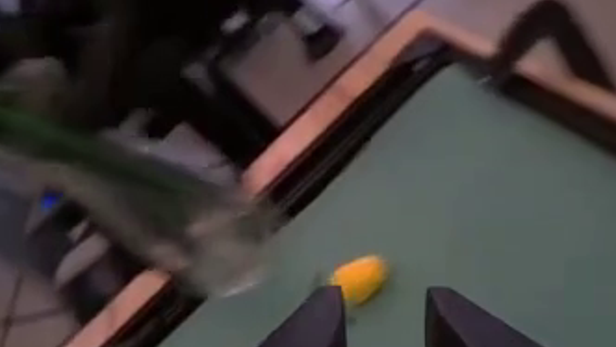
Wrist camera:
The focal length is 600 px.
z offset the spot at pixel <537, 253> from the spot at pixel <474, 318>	33cm.
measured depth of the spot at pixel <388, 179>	58cm.
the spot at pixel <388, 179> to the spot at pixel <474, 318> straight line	50cm.
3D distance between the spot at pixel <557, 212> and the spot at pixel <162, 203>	28cm.
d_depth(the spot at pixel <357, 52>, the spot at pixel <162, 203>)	259cm.
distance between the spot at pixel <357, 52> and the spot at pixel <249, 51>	118cm.
